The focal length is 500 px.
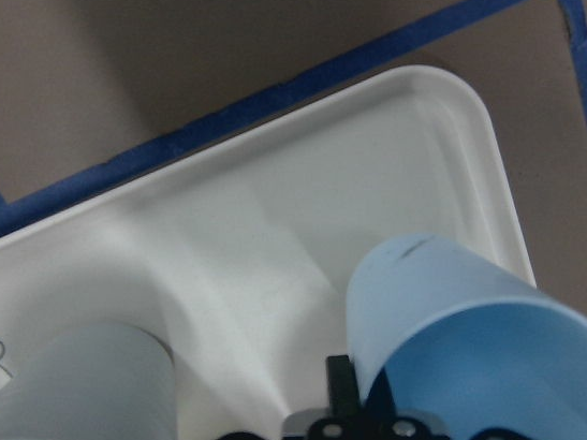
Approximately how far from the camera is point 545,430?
0.511 feet

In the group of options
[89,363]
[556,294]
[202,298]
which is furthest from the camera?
[556,294]

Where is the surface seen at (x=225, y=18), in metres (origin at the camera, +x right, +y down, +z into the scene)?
(-0.025, -0.075, 0.185)

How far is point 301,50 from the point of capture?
0.628ft

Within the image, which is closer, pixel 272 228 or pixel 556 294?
pixel 272 228

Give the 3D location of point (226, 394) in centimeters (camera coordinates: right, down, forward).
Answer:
(-3.0, 8.0, 23.1)

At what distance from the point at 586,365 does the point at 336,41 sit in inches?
5.57

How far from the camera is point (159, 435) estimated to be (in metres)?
0.161

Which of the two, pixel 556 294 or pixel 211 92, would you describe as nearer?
pixel 211 92

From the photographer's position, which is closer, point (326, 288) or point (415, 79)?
point (415, 79)

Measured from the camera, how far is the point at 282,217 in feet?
0.683

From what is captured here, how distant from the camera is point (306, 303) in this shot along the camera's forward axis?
22.2cm

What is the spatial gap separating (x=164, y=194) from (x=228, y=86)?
0.049m

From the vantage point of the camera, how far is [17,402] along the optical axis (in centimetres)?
14.9

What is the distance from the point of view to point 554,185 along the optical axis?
0.222 metres

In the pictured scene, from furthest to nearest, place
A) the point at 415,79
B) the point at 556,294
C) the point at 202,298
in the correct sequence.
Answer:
the point at 556,294 > the point at 202,298 > the point at 415,79

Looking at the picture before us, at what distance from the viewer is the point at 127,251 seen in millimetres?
205

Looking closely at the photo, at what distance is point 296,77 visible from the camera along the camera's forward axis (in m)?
0.194

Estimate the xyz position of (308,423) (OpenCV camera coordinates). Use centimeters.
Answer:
(0.4, 5.2, 12.8)

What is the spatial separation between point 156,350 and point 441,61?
165 mm

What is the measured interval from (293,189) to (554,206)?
0.122 metres

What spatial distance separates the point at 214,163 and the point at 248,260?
4.4 cm

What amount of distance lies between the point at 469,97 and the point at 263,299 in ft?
0.396
